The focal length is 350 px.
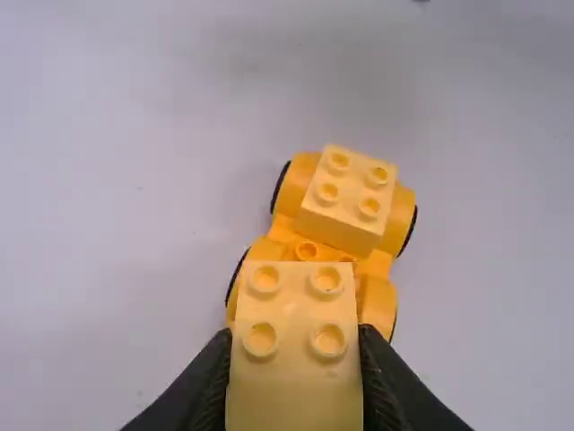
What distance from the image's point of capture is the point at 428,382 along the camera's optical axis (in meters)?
0.139

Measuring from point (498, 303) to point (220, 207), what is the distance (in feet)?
0.457

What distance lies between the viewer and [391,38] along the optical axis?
27.6 cm

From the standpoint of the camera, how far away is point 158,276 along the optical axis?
149 millimetres

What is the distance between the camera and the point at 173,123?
0.197 m

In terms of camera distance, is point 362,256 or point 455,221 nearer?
point 362,256

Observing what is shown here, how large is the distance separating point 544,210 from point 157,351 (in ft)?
0.698

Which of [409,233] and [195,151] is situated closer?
[409,233]

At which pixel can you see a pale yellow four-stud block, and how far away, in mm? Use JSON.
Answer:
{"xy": [294, 395], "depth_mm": 80}

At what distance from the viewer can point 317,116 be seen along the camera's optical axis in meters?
0.215

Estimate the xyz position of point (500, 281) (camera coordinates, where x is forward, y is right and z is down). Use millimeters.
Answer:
(169, 100, 30)

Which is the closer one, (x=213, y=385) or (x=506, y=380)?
(x=213, y=385)

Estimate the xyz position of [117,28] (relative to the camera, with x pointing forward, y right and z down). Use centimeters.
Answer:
(23.8, -12.2, -13.1)

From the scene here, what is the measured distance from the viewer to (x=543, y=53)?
29.5cm

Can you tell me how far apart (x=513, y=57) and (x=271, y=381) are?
1.062 feet

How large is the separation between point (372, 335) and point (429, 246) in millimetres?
103

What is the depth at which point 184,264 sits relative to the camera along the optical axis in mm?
153

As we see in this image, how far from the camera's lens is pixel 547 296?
0.168 m
